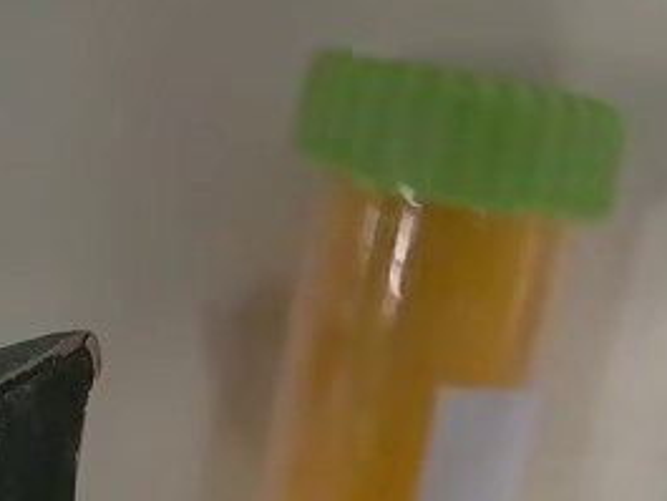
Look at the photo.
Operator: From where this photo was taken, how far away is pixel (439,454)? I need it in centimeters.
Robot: 11.1
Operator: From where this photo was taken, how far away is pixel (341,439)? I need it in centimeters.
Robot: 11.3
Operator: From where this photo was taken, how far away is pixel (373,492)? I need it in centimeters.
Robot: 11.2
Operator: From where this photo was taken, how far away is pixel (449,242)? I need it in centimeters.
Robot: 10.8
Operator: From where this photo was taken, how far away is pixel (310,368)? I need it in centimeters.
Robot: 11.6
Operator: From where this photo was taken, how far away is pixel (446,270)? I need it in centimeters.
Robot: 10.8
